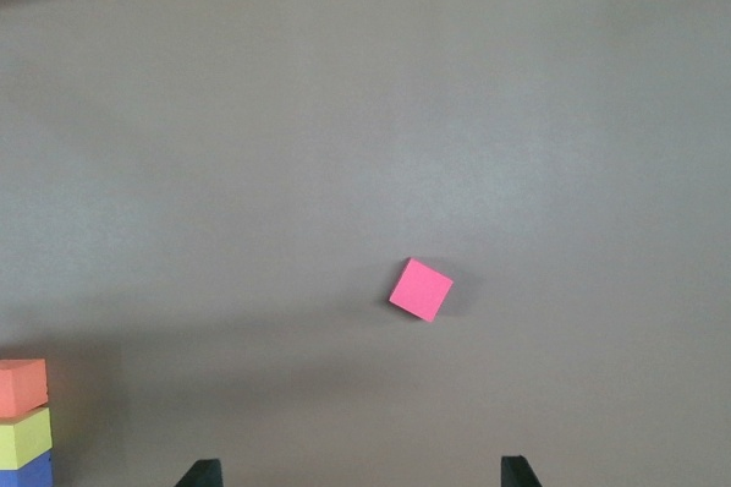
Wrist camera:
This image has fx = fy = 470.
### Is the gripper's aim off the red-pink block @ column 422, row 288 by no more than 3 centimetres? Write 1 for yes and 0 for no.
0

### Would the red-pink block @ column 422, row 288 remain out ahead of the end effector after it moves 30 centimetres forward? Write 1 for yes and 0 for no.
1

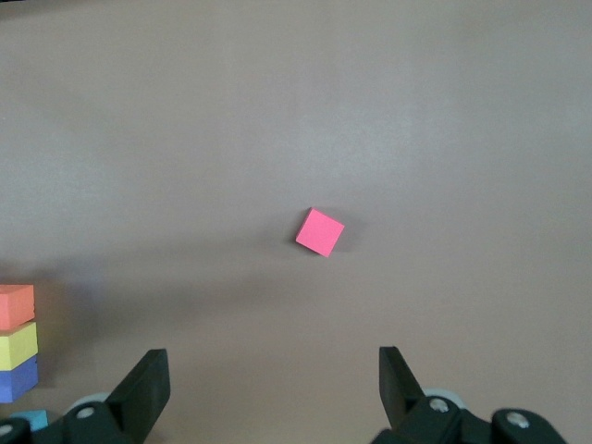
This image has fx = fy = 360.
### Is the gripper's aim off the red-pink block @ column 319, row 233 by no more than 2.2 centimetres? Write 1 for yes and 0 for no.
0

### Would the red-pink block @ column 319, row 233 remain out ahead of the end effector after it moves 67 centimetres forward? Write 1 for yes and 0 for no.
0

